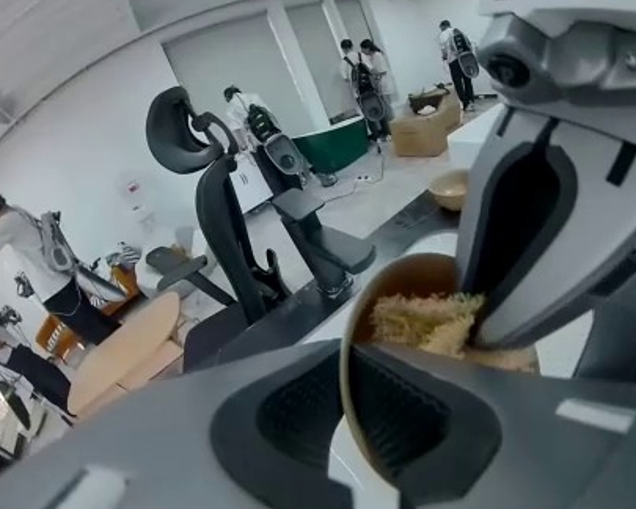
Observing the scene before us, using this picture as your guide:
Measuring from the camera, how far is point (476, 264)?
0.324 feet

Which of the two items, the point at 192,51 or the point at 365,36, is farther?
the point at 365,36

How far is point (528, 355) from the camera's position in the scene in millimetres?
108

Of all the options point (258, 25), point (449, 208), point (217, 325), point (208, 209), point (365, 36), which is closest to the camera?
point (208, 209)

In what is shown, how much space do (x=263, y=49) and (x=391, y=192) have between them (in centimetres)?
283.2

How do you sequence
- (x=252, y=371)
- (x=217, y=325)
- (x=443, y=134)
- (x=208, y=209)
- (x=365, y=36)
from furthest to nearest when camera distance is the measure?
1. (x=365, y=36)
2. (x=443, y=134)
3. (x=217, y=325)
4. (x=208, y=209)
5. (x=252, y=371)

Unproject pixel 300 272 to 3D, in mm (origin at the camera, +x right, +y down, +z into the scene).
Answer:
(-135, 141, 1856)

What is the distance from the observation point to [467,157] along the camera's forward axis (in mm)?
1118

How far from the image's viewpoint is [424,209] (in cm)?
46.6

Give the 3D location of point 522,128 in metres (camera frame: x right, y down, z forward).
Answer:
(0.091, -0.055, 0.074)

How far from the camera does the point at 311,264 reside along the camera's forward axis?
14.83 inches

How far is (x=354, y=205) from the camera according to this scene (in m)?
2.25

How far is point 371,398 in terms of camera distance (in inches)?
3.49

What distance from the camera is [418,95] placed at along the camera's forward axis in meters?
2.24

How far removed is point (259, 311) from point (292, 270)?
1381 millimetres

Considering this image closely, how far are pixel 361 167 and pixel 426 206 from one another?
102.42 inches

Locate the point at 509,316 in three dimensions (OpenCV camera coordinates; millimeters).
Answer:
(73, 27, 75)

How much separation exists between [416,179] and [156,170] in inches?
119.35

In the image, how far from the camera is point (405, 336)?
0.10 meters

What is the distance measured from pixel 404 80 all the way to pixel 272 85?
2.24 metres

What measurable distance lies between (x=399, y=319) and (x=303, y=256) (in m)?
0.28

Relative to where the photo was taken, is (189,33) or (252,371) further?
(189,33)

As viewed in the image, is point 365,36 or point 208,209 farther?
point 365,36
